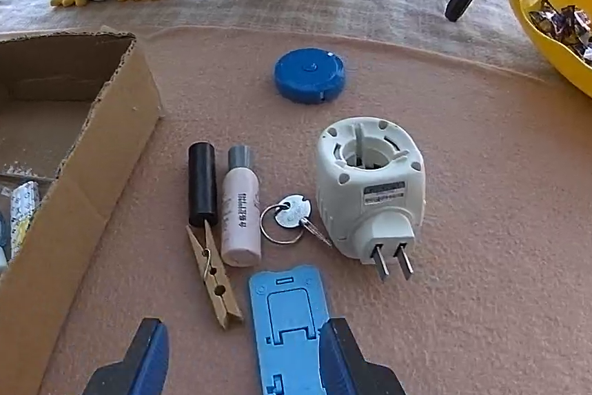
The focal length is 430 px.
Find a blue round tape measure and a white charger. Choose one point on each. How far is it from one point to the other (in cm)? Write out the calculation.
Blue round tape measure: pixel (307, 75), depth ~ 27.5 cm
White charger: pixel (357, 147), depth ~ 21.2 cm
Difference across the image ~ 6.2 cm
Depth difference = 27.5 - 21.2 = 6.3 cm
Total distance = sqrt(difference across the image**2 + depth difference**2) = sqrt(6.2**2 + 6.3**2) = 8.8 cm
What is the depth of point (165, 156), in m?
0.270
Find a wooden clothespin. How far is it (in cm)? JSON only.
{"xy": [215, 280], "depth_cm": 20.9}
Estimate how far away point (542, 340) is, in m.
0.177
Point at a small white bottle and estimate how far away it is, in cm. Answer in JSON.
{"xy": [242, 187], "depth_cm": 22.8}
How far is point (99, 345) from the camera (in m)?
0.209
